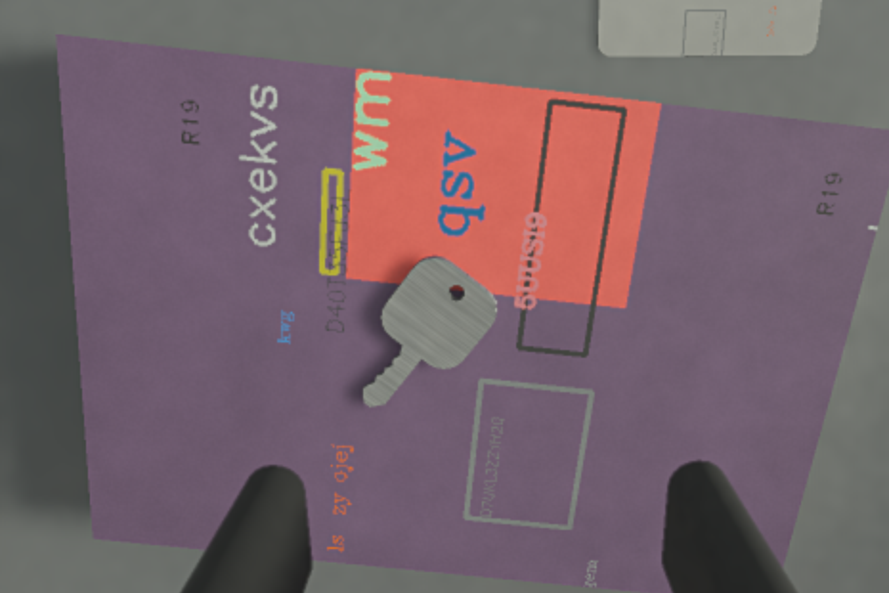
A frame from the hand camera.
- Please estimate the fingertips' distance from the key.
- 3 inches
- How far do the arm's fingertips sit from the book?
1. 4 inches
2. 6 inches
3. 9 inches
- 1.
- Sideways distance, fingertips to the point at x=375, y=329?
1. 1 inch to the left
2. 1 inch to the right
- 1.
